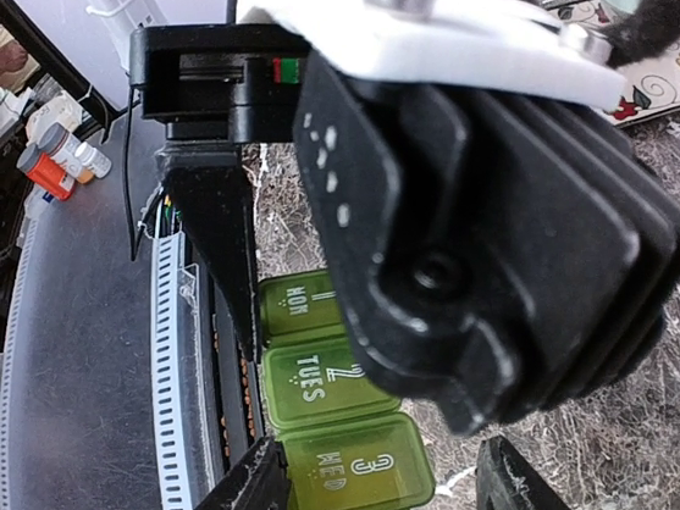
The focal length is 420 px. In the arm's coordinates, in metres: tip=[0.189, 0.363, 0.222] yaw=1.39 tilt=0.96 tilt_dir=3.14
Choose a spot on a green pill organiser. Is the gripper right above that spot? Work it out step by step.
Green pill organiser: pixel (361, 470)
Going straight down, the gripper lands at: (387, 458)
Offset right in the image ≈ -0.006 m
Offset up in the image ≈ -0.003 m
Image right, in the arm's axes = (cos(yaw), sin(yaw)) = (cos(1.39), sin(1.39)) = (0.180, 0.984)
Image up, in the arm's axes = (-sin(yaw), cos(yaw)) = (-0.984, 0.180)
Move = offset right × image right + offset up × image up = -0.006 × (0.180, 0.984) + (-0.003) × (-0.984, 0.180) = (0.002, -0.006) m
Goal = tip + move = (0.189, 0.363) + (0.002, -0.006) = (0.191, 0.357) m
Length of the move = √(0.002² + (-0.006)²) = 0.006 m
Lined up (within 0.02 m)? 0.006 < 0.02, so yes
